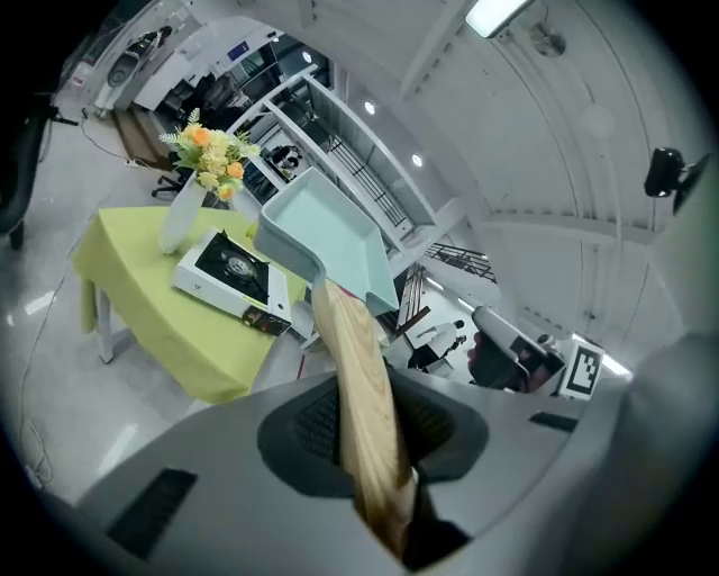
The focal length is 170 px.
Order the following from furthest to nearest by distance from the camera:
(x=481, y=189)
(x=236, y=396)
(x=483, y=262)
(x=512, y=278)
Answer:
(x=483, y=262), (x=512, y=278), (x=481, y=189), (x=236, y=396)

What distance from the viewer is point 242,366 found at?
328mm

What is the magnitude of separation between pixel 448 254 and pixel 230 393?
23.981ft

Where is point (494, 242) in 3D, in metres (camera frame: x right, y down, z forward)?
(1.998, -0.689, 2.123)

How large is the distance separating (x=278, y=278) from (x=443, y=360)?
15.828 ft

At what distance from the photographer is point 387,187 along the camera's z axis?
1784mm

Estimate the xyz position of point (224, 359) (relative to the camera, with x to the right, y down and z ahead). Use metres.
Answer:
(-0.306, 0.158, 0.299)

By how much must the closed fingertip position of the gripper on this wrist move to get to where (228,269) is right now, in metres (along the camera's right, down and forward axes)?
(-0.369, -0.104, 0.279)

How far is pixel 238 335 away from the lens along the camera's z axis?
374 millimetres

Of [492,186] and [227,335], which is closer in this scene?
[227,335]

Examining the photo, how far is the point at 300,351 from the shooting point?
1712 millimetres

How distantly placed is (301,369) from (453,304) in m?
5.48

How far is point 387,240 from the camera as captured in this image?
1.91 m

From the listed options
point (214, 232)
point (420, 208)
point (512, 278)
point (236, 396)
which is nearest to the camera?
point (236, 396)

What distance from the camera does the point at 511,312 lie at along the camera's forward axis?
2778 millimetres

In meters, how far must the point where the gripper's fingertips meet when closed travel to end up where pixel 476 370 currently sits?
0.20

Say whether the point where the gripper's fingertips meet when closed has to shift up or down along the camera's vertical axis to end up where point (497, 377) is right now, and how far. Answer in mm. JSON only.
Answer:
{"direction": "down", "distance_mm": 69}

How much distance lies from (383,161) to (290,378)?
2164 millimetres

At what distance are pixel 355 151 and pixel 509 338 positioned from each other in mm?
2191

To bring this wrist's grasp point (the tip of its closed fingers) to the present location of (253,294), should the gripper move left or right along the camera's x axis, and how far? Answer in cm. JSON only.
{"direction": "left", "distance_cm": 30.7}

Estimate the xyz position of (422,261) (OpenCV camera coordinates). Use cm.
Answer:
(254.7, -111.4, 679.6)

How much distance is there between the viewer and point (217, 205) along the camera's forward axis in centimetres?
155.9

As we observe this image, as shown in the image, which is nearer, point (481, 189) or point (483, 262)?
point (481, 189)

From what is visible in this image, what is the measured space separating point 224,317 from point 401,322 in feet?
16.97

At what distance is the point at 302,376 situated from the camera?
1.48 m

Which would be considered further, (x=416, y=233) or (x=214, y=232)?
(x=416, y=233)

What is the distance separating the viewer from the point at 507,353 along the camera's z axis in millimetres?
161
